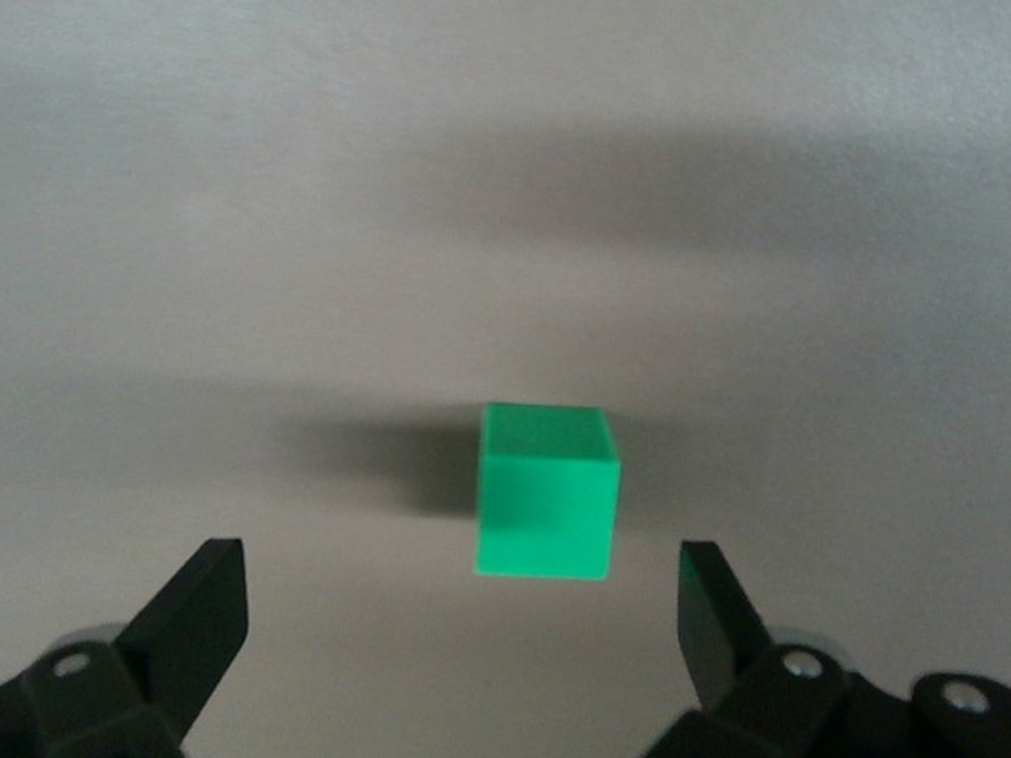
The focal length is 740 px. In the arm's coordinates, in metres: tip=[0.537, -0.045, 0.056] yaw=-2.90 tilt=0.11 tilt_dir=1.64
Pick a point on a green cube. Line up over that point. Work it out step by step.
Green cube: at (546, 491)
Going straight down, the gripper lands at: (467, 560)
Gap right in the picture ≈ 0.019 m
Gap up in the picture ≈ 0.018 m
Picture right, in the arm's axes = (cos(yaw), sin(yaw)) = (cos(-2.90), sin(-2.90)) = (-0.971, -0.239)
Picture up, in the arm's axes = (-sin(yaw), cos(yaw)) = (0.239, -0.971)
Move = gap right × picture right + gap up × picture up = 0.019 × (-0.971, -0.239) + 0.018 × (0.239, -0.971) = (-0.014, -0.022) m
Goal = tip + move = (0.537, -0.045) + (-0.014, -0.022) = (0.523, -0.067) m
Distance to move = √((-0.014)² + (-0.022)²) = 0.026 m
Lined up before moving (within 0.02 m)? 0.026 ≥ 0.02, so no
